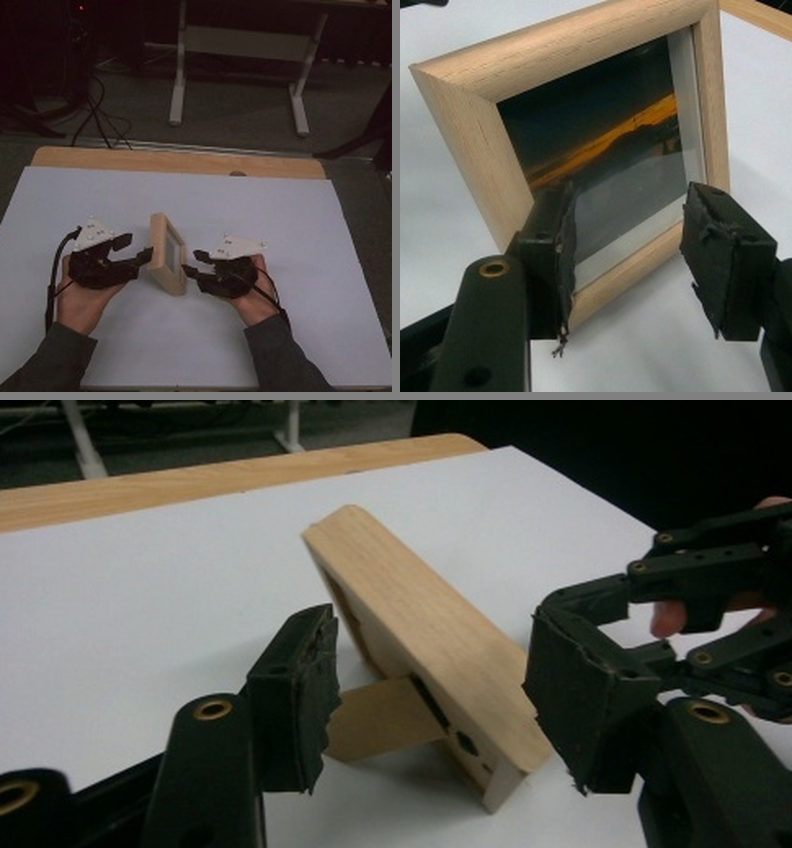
<question>For the log: distance between the spot at (126, 720) and the brown easel strut @ (383, 716) (millimeters)? No need to be exact.</question>
<answer>~139 millimeters</answer>
<question>When you look at this picture and think about how far things are from the camera, which would you say is nearer, the spot at (36, 731) or the spot at (354, 432)?</question>
<answer>the spot at (36, 731)</answer>
<question>Kindly provide the distance between the spot at (90, 734) and the spot at (36, 731). Use millimeters. No need to be exact.</question>
<answer>~24 millimeters</answer>
<question>which is nearer, the brown easel strut @ (383, 716) or the spot at (443, 634)</question>
<answer>the spot at (443, 634)</answer>
<question>The spot at (204, 424) or the spot at (126, 720), which one's closer?</question>
<answer>the spot at (126, 720)</answer>
<question>Guess how far the spot at (90, 734) is from the lens. Use millimeters. No need to be exact.</question>
<answer>~202 millimeters</answer>
<question>camera to the spot at (355, 419) distance pls
Use millimeters. No need to be exact.</question>
<answer>~2131 millimeters</answer>
